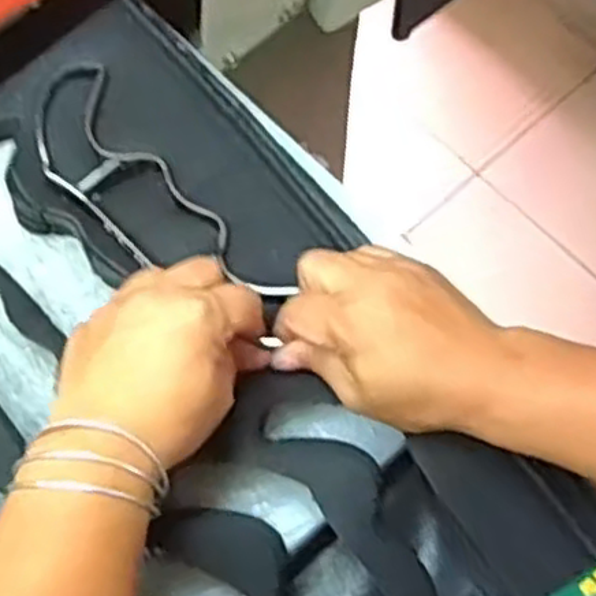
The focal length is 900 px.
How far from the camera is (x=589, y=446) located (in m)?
0.401

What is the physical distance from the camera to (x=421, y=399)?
0.425 meters

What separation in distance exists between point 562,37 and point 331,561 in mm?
1574

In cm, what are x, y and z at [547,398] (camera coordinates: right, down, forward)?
(11.4, 4.6, 40.5)

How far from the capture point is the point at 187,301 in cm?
42.0

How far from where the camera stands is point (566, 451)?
40.7 centimetres

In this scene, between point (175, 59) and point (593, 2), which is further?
point (593, 2)

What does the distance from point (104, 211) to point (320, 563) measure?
235 millimetres

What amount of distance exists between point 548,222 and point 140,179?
1320 millimetres

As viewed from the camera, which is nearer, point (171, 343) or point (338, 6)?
point (171, 343)

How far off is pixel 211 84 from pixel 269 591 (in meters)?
0.298

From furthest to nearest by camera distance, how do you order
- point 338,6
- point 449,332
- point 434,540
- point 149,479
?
point 338,6, point 434,540, point 449,332, point 149,479

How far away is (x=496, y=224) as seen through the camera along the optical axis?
1740 mm

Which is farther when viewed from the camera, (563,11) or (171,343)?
(563,11)

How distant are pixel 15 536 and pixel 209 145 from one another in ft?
0.869

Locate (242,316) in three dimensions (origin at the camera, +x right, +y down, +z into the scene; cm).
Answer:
(-2.7, 1.0, 44.2)

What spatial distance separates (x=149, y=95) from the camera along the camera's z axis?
1.778ft

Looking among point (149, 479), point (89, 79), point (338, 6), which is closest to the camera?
point (149, 479)

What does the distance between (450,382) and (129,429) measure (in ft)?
0.488

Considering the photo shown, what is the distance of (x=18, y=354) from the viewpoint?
509mm

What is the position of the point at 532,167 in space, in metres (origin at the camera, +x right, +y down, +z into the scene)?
(0.452, -0.247, 1.750)

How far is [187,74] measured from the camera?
0.549m

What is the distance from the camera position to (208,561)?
44.1 cm
